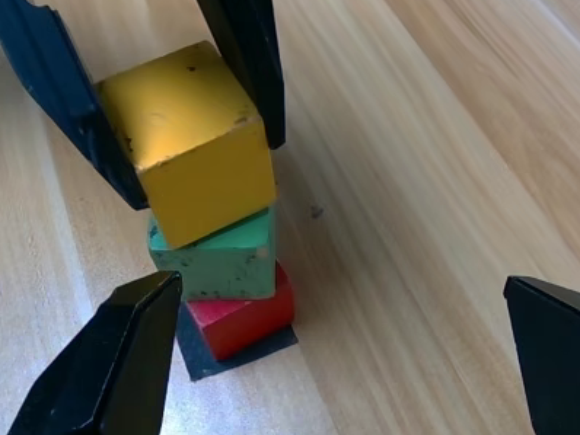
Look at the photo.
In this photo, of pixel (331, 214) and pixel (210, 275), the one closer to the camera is pixel (210, 275).
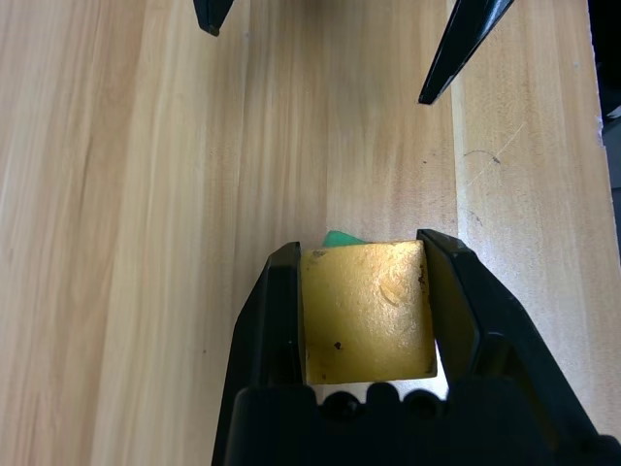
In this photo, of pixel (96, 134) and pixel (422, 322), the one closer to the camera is pixel (422, 322).
